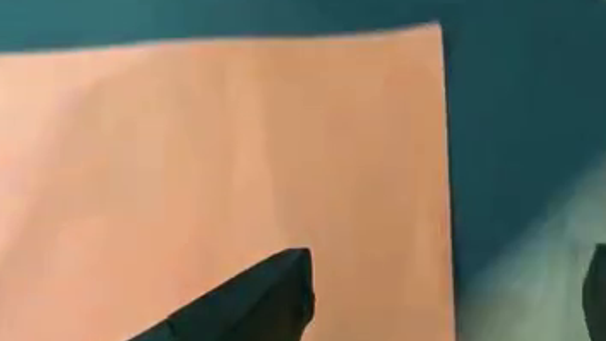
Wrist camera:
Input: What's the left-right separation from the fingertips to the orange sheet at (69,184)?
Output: Left: 12.2 cm
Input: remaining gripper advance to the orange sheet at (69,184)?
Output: 8.4 cm
